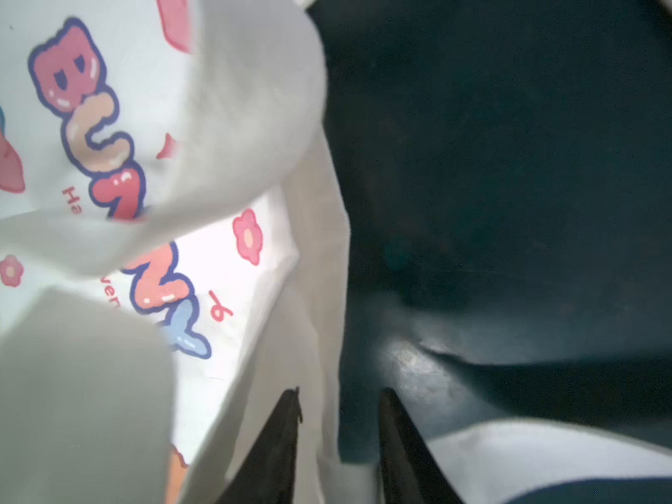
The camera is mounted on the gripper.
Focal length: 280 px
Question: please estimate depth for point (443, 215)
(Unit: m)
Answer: Close to 0.116 m.

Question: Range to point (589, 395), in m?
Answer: Its depth is about 0.115 m.

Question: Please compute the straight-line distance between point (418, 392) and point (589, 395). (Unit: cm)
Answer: Just about 6.5 cm.

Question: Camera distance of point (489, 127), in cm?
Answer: It's roughly 10.6 cm from the lens.

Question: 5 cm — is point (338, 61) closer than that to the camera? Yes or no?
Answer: no

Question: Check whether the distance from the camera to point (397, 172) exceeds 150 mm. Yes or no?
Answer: no

